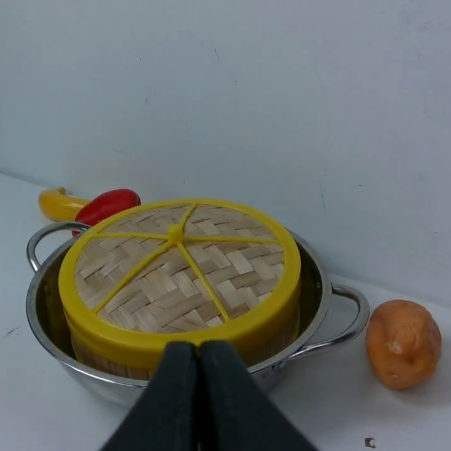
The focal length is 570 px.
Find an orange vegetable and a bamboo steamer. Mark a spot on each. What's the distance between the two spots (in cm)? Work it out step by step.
Orange vegetable: pixel (402, 336), depth ≈ 46.3 cm
Bamboo steamer: pixel (180, 273), depth ≈ 48.4 cm
Difference across the image ≈ 18.7 cm
Depth difference = 48.4 − 46.3 = 2.1 cm
Straight-line distance = √(difference across the image² + depth difference²) = √(18.7² + 2.1²) = 18.8 cm
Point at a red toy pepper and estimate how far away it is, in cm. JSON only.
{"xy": [115, 201], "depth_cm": 68.0}
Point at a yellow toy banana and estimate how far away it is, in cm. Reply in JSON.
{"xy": [59, 205], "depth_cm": 77.0}
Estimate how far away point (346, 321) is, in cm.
57.1
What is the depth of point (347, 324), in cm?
56.6
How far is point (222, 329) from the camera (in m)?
0.443
